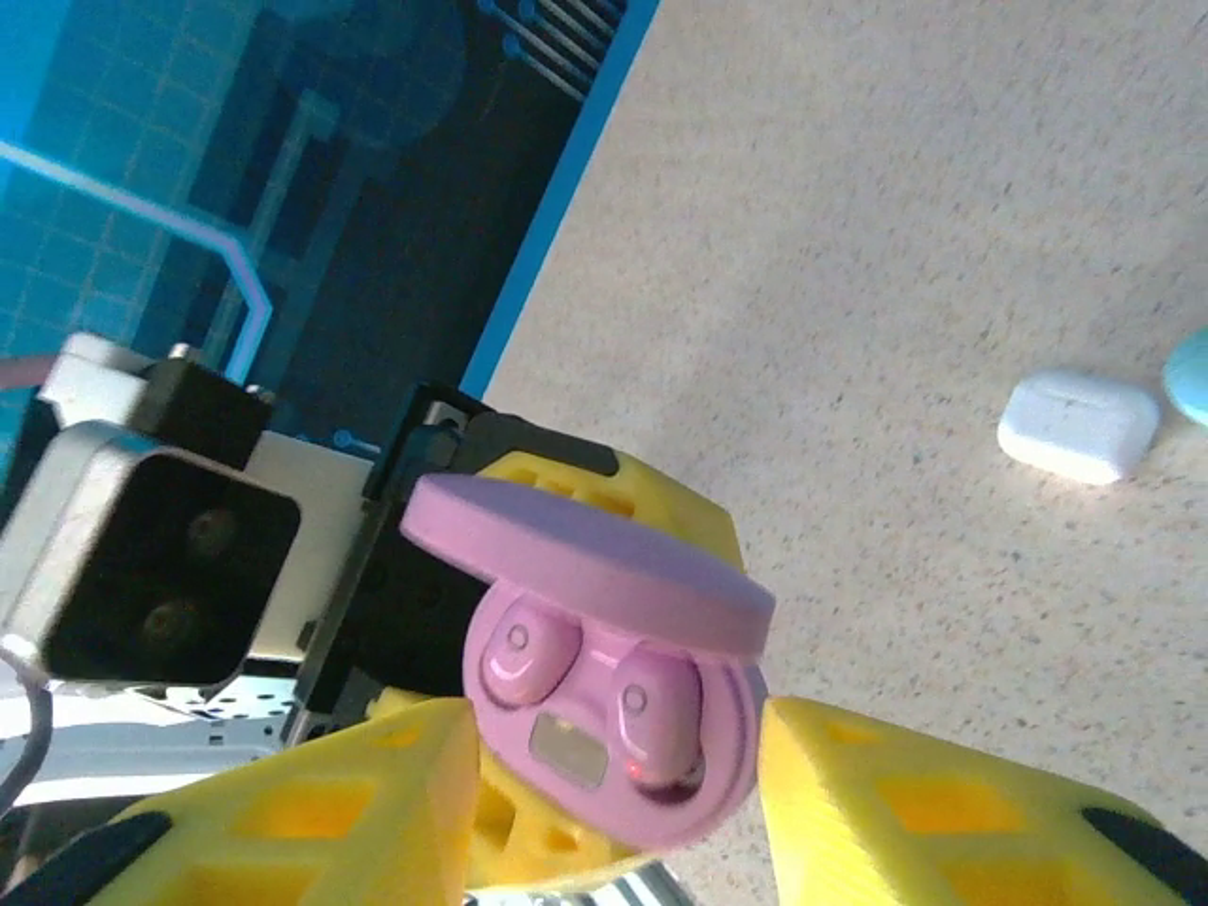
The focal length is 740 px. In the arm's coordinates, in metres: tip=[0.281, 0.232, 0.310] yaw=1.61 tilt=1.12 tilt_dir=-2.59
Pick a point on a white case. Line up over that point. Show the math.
White case: at (1078, 423)
Where the gripper would land: (742, 745)
Gap right in the picture ≈ 0.010 m
Gap up in the picture ≈ 0.142 m
Picture right, in the arm's axes = (cos(yaw), sin(yaw)) = (cos(1.61), sin(1.61)) = (-0.039, 0.999)
Picture up, in the arm's axes = (-sin(yaw), cos(yaw)) = (-0.999, -0.039)
Move = gap right · picture right + gap up · picture up = 0.010 · (-0.039, 0.999) + 0.142 · (-0.999, -0.039) = (-0.142, 0.004) m
Goal = tip + move = (0.281, 0.232) + (-0.142, 0.004) = (0.139, 0.236) m
Length of the move = √((-0.142)² + 0.004²) = 0.142 m
Lined up to begin with (within 0.02 m)? 0.142 ≥ 0.02, so no
